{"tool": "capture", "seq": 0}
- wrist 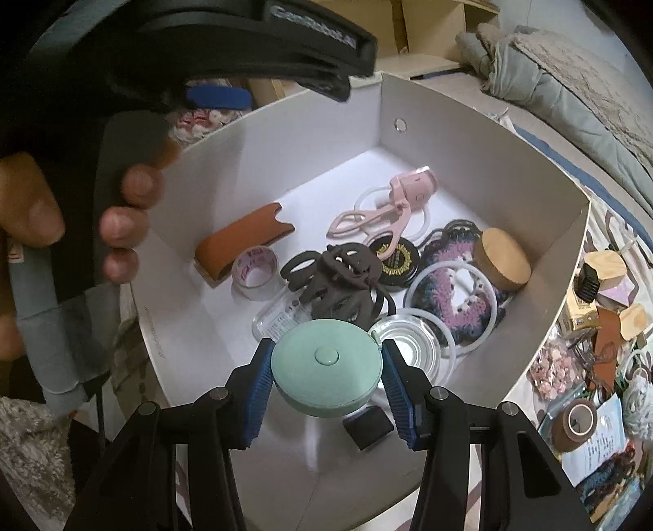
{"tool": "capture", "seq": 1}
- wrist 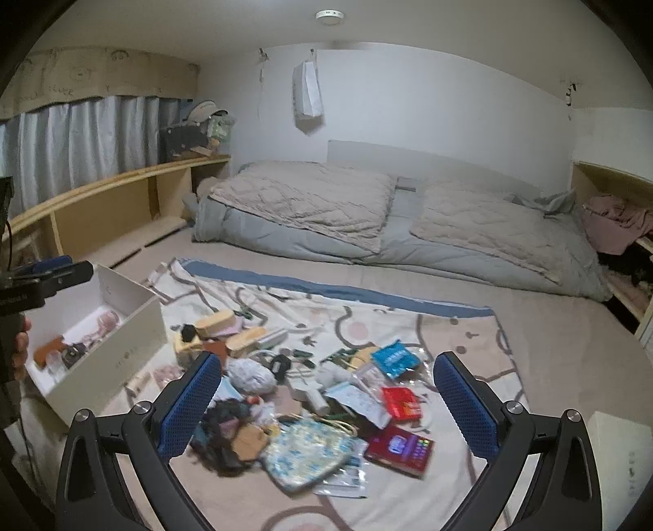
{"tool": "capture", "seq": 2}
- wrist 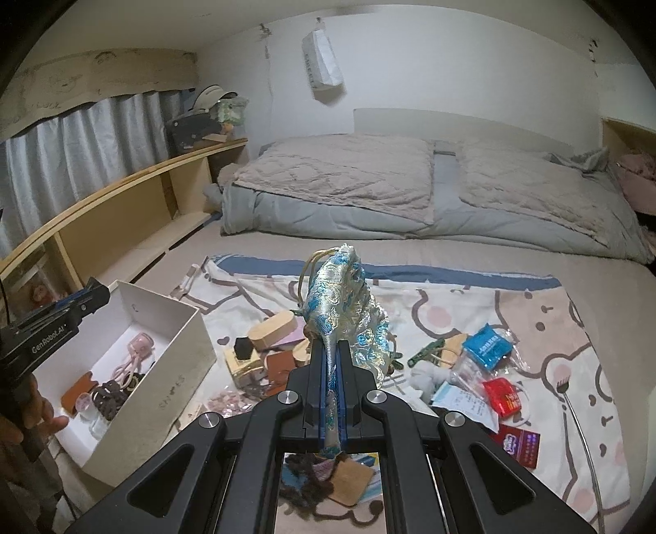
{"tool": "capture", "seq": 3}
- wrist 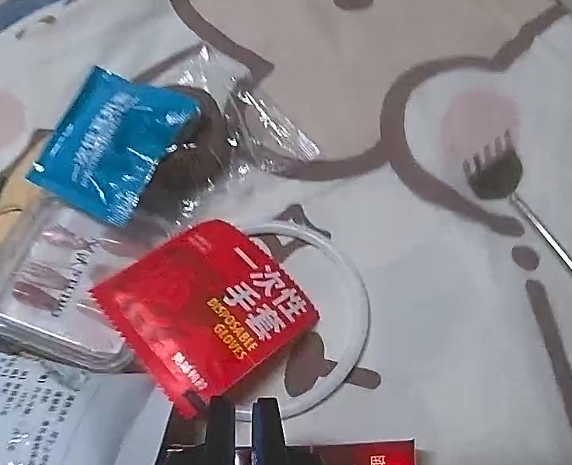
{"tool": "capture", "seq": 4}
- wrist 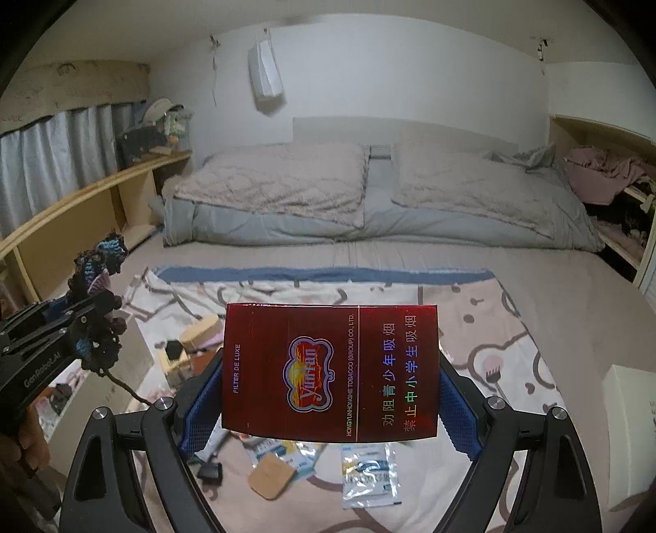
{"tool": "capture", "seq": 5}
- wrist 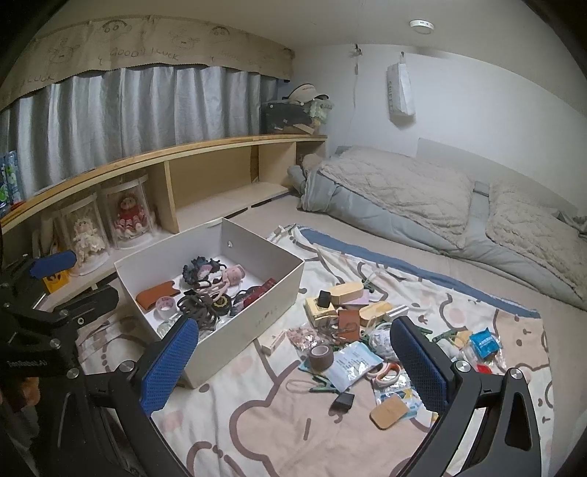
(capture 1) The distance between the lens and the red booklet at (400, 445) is 0.278 m.
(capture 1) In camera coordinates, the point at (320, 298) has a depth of 0.581 m.
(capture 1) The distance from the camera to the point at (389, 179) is 1.020 m.
